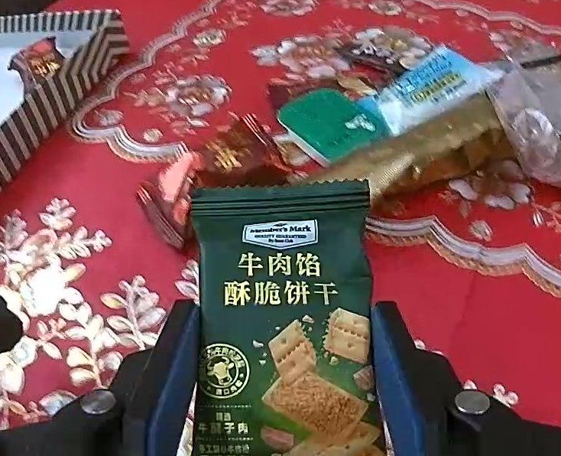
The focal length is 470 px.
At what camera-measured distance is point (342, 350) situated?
0.117m

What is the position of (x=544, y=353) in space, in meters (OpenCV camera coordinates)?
(0.113, 0.056, 0.175)

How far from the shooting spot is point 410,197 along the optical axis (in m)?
0.237

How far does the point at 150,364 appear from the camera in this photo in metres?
0.095

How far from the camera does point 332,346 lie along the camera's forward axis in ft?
0.384

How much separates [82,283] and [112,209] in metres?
0.049

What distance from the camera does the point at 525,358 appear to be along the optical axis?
0.175 metres

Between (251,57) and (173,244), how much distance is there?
173 mm

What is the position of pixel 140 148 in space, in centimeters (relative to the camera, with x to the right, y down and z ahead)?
(-8.7, -4.8, 28.1)

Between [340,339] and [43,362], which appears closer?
[340,339]

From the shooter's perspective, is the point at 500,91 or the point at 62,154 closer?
the point at 500,91

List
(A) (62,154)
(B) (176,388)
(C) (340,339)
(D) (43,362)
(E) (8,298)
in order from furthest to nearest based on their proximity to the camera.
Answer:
(A) (62,154) → (E) (8,298) → (D) (43,362) → (C) (340,339) → (B) (176,388)

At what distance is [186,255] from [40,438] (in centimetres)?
15.5

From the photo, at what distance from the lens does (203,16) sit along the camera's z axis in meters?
0.389

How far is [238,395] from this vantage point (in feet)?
0.370

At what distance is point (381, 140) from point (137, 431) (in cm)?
18.4

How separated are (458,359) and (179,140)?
20.1 centimetres

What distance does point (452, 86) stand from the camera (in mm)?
247

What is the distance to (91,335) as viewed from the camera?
8.00 inches

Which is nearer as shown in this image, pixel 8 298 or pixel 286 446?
pixel 286 446

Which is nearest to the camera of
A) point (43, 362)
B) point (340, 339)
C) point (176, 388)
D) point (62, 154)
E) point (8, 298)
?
point (176, 388)

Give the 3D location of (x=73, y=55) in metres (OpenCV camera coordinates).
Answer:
(-0.150, -0.122, 0.300)

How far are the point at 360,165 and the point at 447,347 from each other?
90mm
